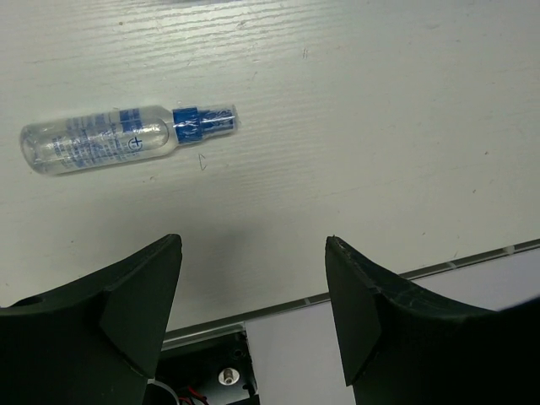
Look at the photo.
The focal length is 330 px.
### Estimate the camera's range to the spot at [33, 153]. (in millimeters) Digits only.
196

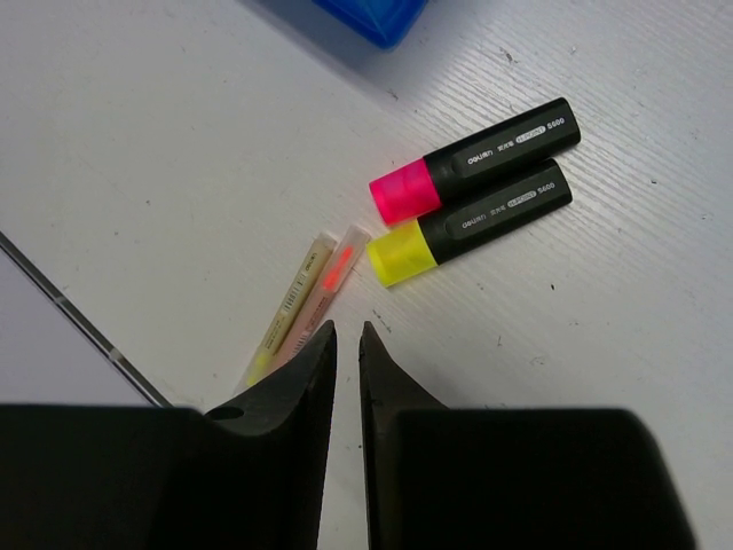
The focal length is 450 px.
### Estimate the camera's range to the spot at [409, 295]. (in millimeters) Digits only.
251

